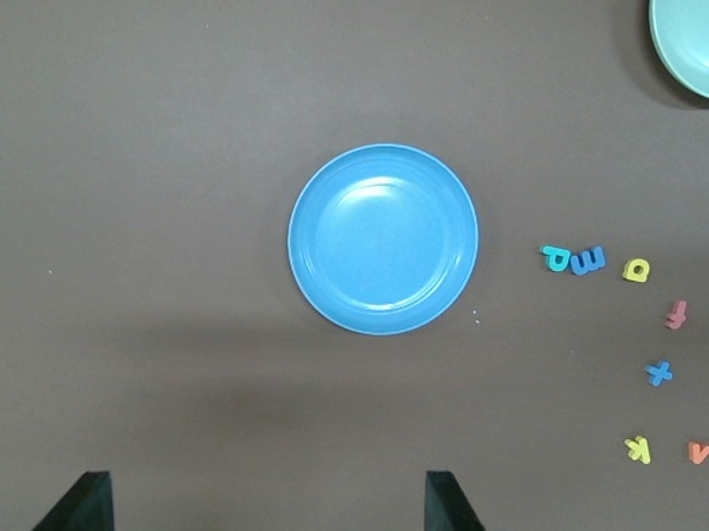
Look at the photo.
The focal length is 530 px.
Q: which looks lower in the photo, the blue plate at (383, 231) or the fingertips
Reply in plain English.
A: The fingertips are lower in the photo.
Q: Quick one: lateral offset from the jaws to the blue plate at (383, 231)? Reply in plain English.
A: Best guess: 0.094 m right.
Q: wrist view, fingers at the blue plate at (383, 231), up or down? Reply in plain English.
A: I'd say up.
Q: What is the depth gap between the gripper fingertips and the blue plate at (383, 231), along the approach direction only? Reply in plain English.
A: The blue plate at (383, 231) is 0.406 m ahead.
